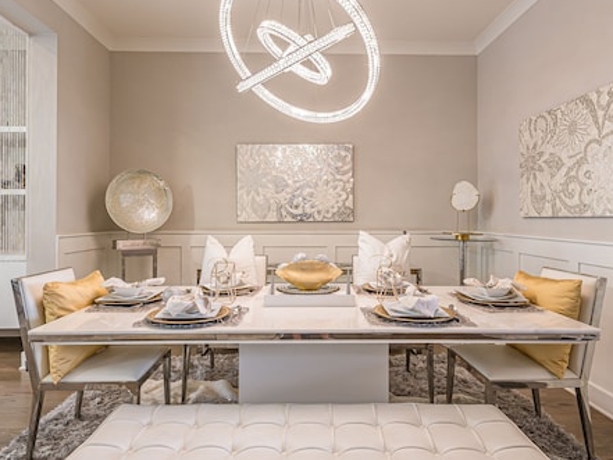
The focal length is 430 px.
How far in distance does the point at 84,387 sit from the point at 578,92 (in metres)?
3.28

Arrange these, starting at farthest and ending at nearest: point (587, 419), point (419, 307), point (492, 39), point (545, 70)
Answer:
point (492, 39) → point (545, 70) → point (587, 419) → point (419, 307)

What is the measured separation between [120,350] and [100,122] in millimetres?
2694

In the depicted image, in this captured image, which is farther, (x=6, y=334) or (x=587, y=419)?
(x=6, y=334)

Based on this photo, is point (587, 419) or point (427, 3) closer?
point (587, 419)

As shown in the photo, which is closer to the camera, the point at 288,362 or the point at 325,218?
the point at 288,362

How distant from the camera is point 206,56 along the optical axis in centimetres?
431

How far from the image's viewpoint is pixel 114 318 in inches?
68.3

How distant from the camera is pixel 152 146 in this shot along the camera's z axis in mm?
4354

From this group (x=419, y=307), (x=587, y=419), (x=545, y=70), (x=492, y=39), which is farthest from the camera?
(x=492, y=39)

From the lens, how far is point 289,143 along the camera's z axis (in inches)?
171

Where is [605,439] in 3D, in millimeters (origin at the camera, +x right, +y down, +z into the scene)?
(1540, 1080, 2261)

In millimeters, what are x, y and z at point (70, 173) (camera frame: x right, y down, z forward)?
(-1951, -473, 3561)

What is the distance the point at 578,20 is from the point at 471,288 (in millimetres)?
1985

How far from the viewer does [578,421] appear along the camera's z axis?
7.90 feet

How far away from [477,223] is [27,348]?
3891mm

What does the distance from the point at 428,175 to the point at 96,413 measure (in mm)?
3497

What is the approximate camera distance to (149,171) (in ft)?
13.5

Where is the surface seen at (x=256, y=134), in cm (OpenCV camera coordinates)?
(-51, -97, 436)

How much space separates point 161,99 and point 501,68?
325 centimetres

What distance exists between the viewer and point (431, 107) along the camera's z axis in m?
4.39

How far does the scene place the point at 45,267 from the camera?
334cm

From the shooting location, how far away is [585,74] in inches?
106
